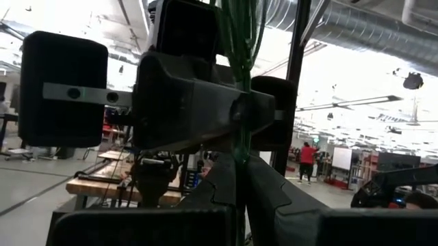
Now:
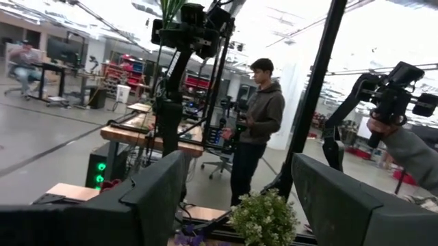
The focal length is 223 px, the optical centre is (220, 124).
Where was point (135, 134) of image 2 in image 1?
[106, 186]
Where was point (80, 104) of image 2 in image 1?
[46, 155]
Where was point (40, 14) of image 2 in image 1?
[7, 64]
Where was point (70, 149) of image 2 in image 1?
[30, 207]
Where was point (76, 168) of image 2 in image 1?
[35, 230]
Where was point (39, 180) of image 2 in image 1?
out of view
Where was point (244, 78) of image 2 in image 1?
hidden
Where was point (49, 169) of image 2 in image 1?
out of view
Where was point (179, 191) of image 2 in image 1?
on the gripper
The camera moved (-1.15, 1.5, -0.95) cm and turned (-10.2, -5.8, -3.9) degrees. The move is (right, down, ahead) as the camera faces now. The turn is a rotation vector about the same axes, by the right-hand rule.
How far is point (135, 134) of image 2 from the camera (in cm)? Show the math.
Same point in image 1: (106, 186)
Lens distortion: small
With the camera's turn undone = (106, 186) rotated by (10.2, 5.8, 3.9) degrees = (134, 137)
Shift in y = 137 − 134 = 3 px, too small to triangulate
Estimated depth ≈ 167.7 cm
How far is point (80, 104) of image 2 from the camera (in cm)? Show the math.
Same point in image 1: (46, 155)
Lens distortion: small
With the camera's turn undone = (46, 155) rotated by (10.2, 5.8, 3.9) degrees = (80, 104)
Shift in x = 80 − 80 = 0 px, too small to triangulate
Estimated depth ≈ 518.1 cm
